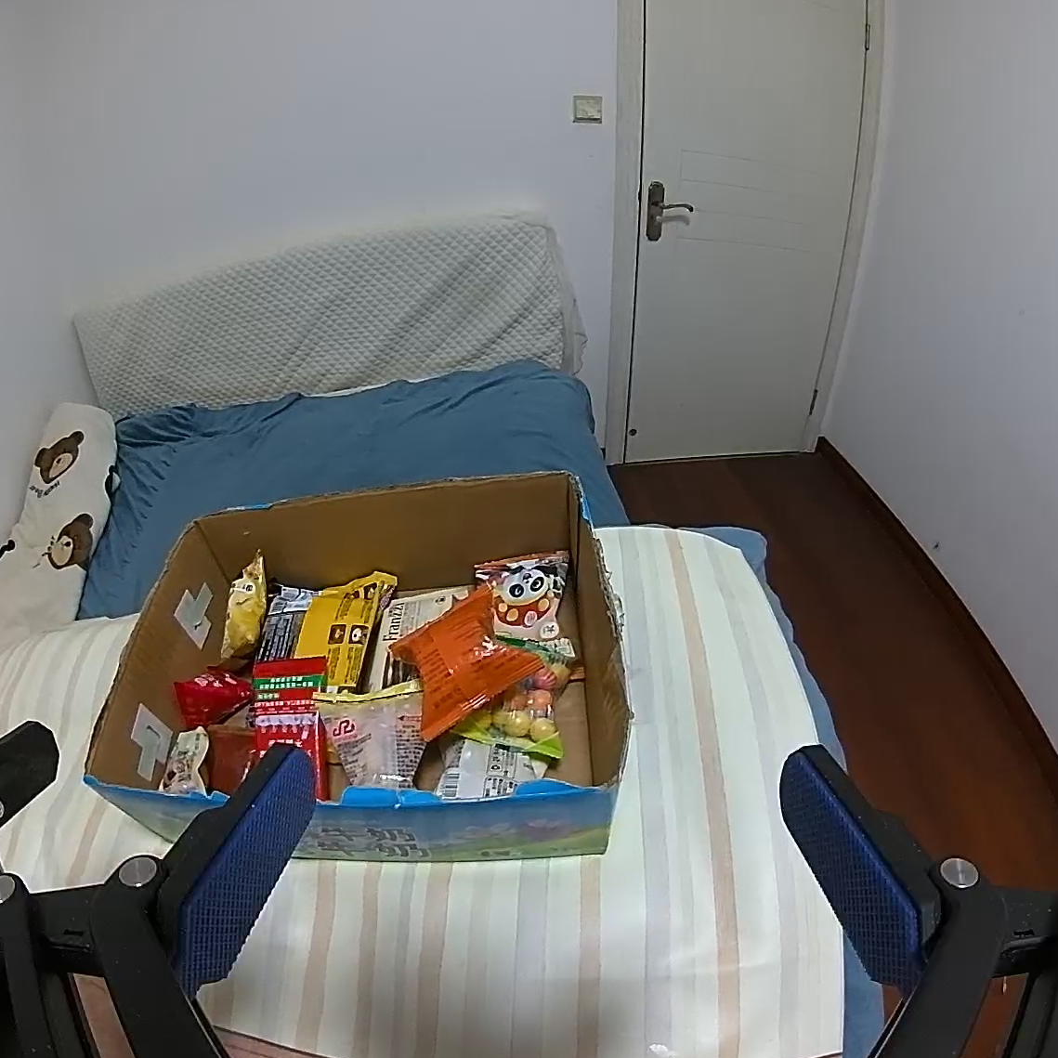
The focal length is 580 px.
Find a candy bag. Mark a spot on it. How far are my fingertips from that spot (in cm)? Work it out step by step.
Where the fingertips would meet: pixel (547, 742), depth ≈ 12.9 cm
Candy bag: pixel (464, 665), depth ≈ 33.8 cm
Forward = object depth - fingertip depth = 33.8 - 12.9 = 20.9 cm
Right of the fingertips ≈ -4.7 cm
Down from the fingertips ≈ 1.2 cm
Straight-line distance = √(forward² + right² + down²) = √(20.9² + (-4.7)² + 1.2²) = 21.5 cm
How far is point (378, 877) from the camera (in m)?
0.322
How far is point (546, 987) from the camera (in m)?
0.271
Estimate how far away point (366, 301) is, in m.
1.388
